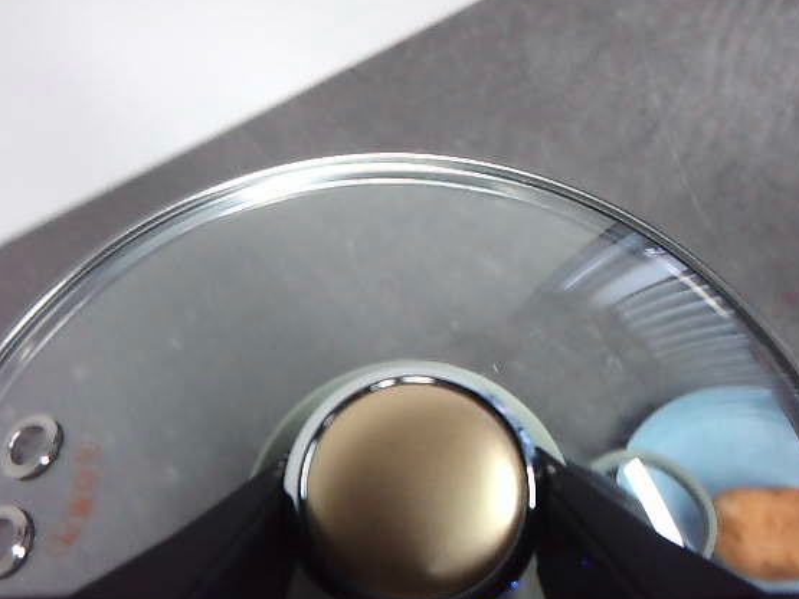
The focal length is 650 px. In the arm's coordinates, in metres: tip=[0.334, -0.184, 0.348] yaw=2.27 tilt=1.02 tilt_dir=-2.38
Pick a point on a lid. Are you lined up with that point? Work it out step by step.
Lid: at (376, 426)
Where the gripper would land if it went straight down: (413, 471)
Offset right in the picture ≈ -0.002 m
Offset up in the picture ≈ -0.006 m, after correcting for the viewing angle (in raw pixels, the point is above the landing spot)
Picture right, in the arm's axes = (cos(yaw), sin(yaw)) = (cos(2.27), sin(2.27)) = (-0.644, 0.765)
Picture up, in the arm's axes = (-sin(yaw), cos(yaw)) = (-0.765, -0.644)
Move = offset right × picture right + offset up × picture up = -0.002 × (-0.644, 0.765) + (-0.006) × (-0.765, -0.644) = (0.006, 0.002) m
Goal = tip + move = (0.334, -0.184) + (0.006, 0.002) = (0.340, -0.182) m
Distance to move = √(0.006² + 0.002²) = 0.006 m
Lined up (within 0.02 m)? 0.006 < 0.02, so yes
